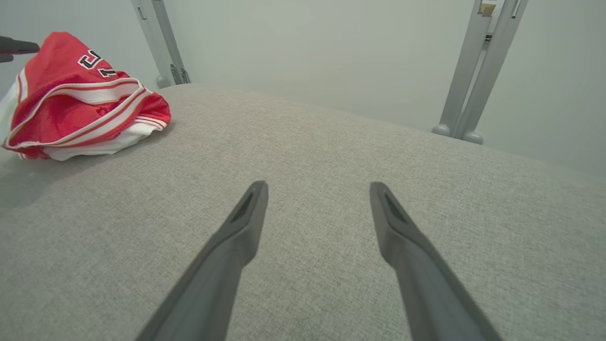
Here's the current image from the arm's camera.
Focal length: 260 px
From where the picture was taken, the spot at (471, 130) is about 0.551 m away.
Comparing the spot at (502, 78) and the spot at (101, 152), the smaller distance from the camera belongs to the spot at (101, 152).
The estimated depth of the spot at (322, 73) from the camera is 0.680 m.
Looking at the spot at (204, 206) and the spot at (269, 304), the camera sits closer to the spot at (269, 304).
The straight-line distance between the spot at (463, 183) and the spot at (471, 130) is 0.397 m.
